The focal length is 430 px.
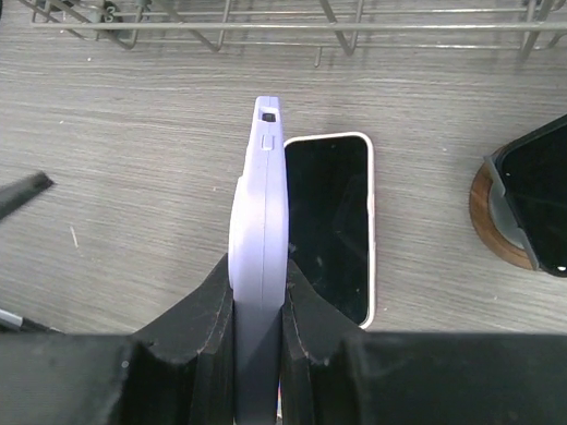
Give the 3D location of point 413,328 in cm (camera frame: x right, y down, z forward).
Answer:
(9.6, 8.5, 31.6)

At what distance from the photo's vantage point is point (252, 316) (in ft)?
0.323

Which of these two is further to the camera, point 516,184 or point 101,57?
point 101,57

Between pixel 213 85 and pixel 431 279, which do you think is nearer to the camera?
pixel 431 279

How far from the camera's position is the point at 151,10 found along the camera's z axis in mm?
415

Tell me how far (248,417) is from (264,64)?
1.056 feet

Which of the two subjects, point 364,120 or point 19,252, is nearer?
point 364,120

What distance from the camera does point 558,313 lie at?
11.30 inches

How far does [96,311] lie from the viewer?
415 millimetres

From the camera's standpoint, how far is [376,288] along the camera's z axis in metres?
0.327

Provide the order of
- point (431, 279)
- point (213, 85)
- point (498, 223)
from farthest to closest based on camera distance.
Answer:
1. point (213, 85)
2. point (431, 279)
3. point (498, 223)

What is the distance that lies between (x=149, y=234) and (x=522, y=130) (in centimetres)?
31.8

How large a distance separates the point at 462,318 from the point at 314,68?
0.226m

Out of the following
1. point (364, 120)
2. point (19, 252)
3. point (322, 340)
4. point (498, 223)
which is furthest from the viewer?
point (19, 252)

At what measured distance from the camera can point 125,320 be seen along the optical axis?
402mm

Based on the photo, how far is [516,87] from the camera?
305 millimetres

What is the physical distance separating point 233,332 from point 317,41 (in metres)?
0.310

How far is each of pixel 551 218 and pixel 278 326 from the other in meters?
0.184

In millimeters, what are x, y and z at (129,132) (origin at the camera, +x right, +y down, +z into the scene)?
(-152, -79, 415)

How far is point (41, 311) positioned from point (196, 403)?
46.3cm

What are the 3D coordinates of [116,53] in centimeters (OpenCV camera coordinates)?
(-17.1, -16.2, 42.8)

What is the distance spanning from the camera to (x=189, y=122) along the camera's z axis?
0.393 metres

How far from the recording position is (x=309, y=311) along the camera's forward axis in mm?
93
